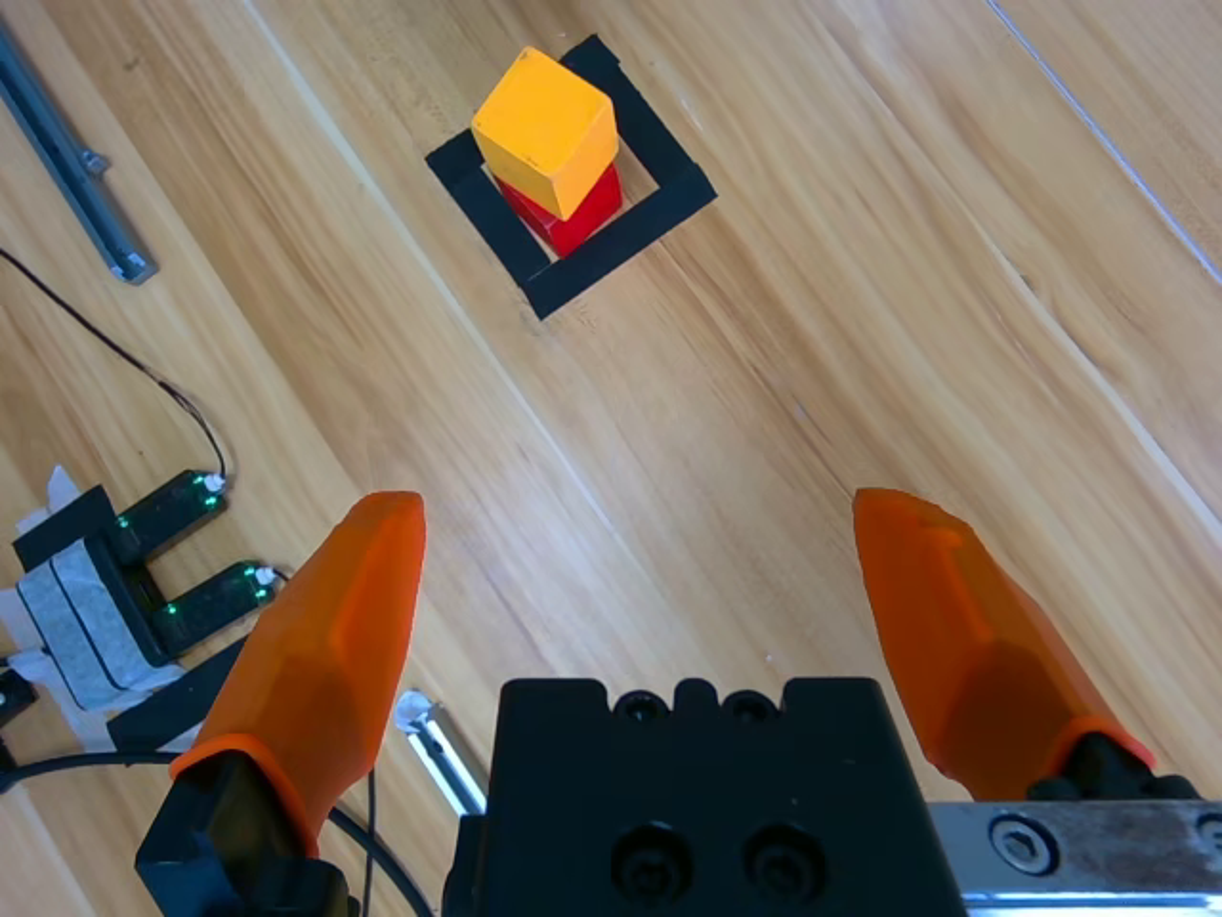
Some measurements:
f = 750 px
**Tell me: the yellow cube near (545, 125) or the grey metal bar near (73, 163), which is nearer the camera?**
The yellow cube.

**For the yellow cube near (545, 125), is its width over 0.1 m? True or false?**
False.

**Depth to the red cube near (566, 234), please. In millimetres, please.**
339 mm.

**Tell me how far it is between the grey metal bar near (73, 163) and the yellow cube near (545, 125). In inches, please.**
10 in.

